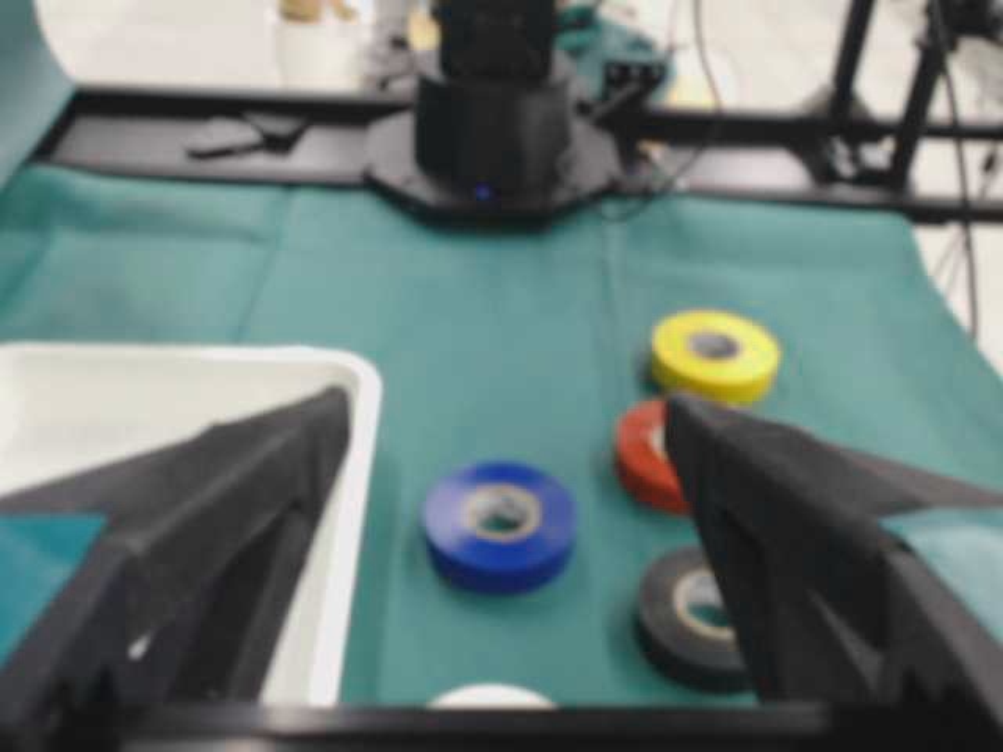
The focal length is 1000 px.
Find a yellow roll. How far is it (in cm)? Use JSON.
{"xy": [718, 356], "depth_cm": 59.6}
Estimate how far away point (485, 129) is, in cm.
74.4
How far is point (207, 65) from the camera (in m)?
3.056
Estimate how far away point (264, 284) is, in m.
0.679
